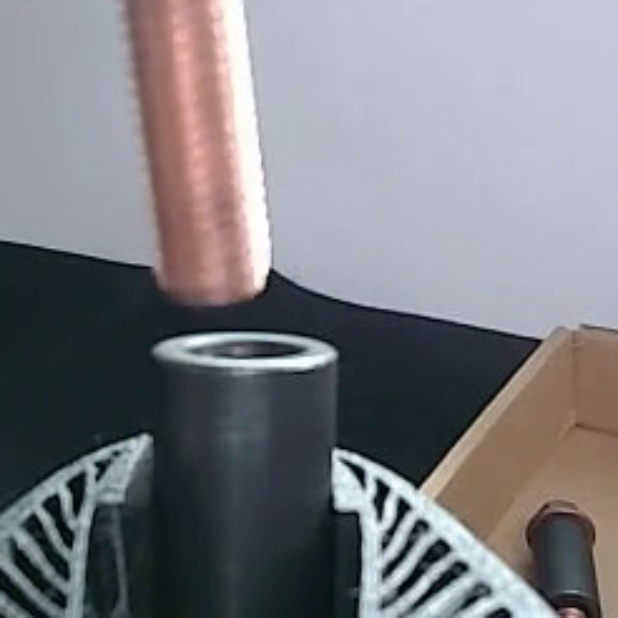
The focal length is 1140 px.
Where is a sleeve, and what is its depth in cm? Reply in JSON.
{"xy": [244, 518], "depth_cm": 11.9}
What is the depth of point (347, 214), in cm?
52.1
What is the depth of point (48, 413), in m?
0.450
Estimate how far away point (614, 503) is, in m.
0.376
